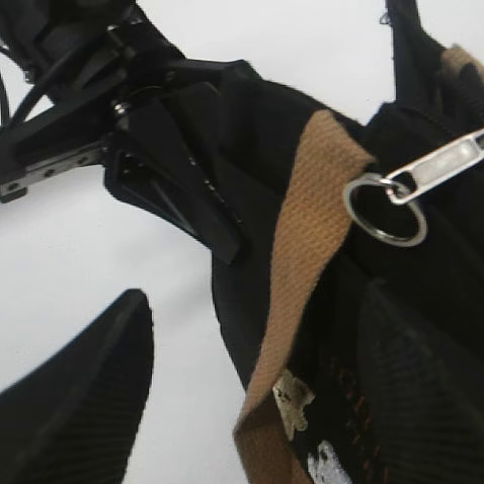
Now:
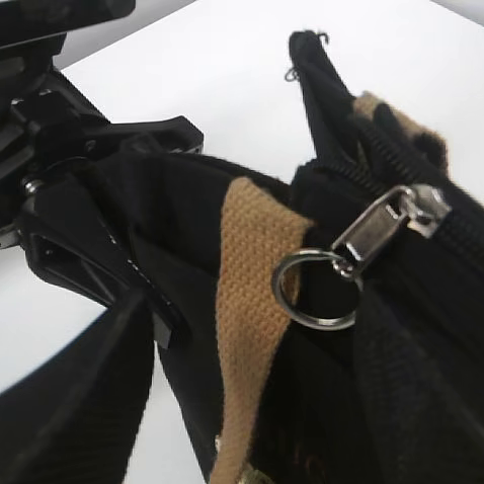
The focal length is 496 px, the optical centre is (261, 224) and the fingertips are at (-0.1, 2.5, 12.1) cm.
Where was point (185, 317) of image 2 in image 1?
[251, 234]
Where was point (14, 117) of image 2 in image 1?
[111, 42]
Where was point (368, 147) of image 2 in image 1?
[450, 94]
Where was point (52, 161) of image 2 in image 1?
[136, 87]
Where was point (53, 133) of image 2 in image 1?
[144, 59]
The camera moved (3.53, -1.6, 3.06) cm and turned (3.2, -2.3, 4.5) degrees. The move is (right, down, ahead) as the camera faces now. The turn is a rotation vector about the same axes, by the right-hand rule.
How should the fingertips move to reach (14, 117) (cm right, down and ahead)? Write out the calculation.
Same point in image 1: (111, 42)
Lens distortion: small
With the camera's turn undone = (111, 42) rotated by (-3.2, 2.3, -4.5) degrees = (123, 86)
Disparity in x = 123 - 14 = 109 px
Pixels from centre = 123 - 261 = -138 px
Depth = (focal length * move right - pixels from centre * move ahead) / disparity = (496 * 3.53 - (-138) * 3.06) / 109 = (1750.88 - (-422.28)) / 109 = 2173.16 / 109 = 19.9 cm
Right of the camera = (x - centre x) * depth / focal length = (14 - 261) * 19.9 / 496 = -9.9 cm
Down from the camera = (y - centre y) * depth / focal length = (117 - 224) * 19.9 / 496 = -4.3 cm
Offset = (right, down, depth) - fingertips = (-9.9, -4.3, 19.9) - (-0.1, 2.5, 12.1) = (-9.8, -6.8, 7.8) cm
Between the fingers? no
